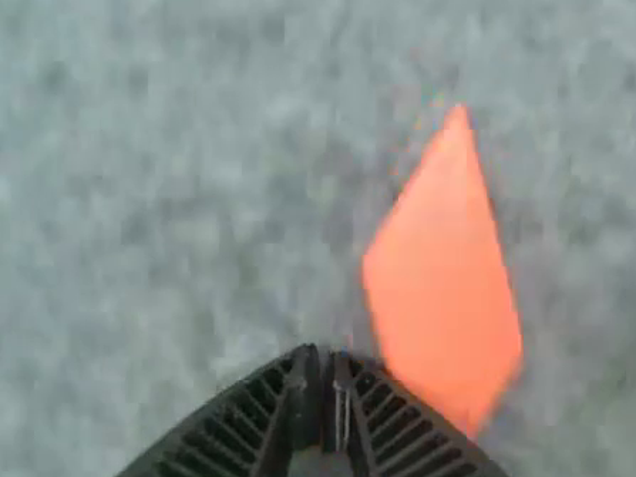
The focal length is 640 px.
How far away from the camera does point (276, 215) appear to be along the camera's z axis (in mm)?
114

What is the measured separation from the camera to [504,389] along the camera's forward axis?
116 millimetres

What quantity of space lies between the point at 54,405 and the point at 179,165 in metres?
0.04

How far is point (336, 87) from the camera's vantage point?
0.383 ft

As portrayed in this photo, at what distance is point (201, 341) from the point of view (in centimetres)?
11.2

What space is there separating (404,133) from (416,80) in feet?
0.03

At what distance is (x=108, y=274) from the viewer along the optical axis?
111mm

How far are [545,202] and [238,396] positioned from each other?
6.6 centimetres

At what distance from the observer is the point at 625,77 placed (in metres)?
0.12

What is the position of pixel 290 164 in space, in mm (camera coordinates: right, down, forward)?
(-5, -13, 115)

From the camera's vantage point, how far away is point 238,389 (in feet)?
0.36

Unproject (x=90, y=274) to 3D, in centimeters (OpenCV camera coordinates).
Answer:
(-3.8, 0.6, 11.1)

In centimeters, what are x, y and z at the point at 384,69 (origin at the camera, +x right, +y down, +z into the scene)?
(1.2, -3.1, 11.8)

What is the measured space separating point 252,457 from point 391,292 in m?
0.04

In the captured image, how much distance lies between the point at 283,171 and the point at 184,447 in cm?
4.9

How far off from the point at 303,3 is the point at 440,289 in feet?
0.19

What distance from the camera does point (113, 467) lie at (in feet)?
0.36

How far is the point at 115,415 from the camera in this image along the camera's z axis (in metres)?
0.11
